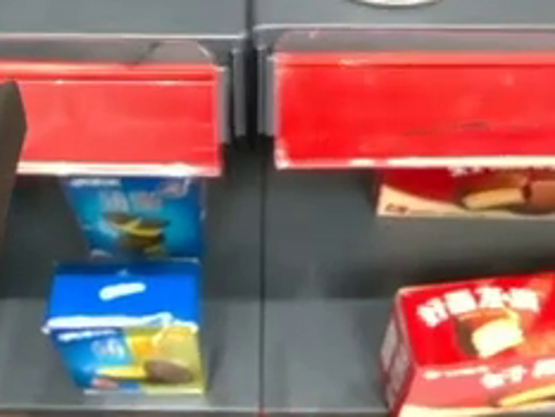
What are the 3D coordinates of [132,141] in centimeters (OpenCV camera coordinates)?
(-4.8, -2.2, 25.6)

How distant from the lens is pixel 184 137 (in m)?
0.26

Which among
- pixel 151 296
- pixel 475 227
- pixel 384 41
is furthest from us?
pixel 475 227

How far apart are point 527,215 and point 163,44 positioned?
1.533 feet

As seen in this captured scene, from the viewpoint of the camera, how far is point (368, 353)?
59.2 cm

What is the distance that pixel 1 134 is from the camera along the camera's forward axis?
0.11 metres

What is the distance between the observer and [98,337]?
1.610 feet

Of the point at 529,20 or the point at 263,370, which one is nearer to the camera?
the point at 529,20

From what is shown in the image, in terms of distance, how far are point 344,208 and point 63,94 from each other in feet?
1.40

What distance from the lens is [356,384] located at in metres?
0.58

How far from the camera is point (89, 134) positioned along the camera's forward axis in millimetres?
255

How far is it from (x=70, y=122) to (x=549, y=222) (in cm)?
48.6

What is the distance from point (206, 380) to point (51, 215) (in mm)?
190

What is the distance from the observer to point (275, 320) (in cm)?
60.6

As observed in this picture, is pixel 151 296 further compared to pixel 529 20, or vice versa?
pixel 151 296

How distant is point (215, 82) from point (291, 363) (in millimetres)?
377

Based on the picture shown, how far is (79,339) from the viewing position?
1.617 feet

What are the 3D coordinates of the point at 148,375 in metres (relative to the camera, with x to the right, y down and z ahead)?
(-0.087, 0.111, 0.534)

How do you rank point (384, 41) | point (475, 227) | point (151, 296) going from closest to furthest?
point (384, 41), point (151, 296), point (475, 227)

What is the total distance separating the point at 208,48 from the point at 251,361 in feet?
1.25

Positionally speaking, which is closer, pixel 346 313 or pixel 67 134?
pixel 67 134

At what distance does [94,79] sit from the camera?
244mm

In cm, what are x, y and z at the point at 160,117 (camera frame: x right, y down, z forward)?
(-3.8, -3.0, 25.2)
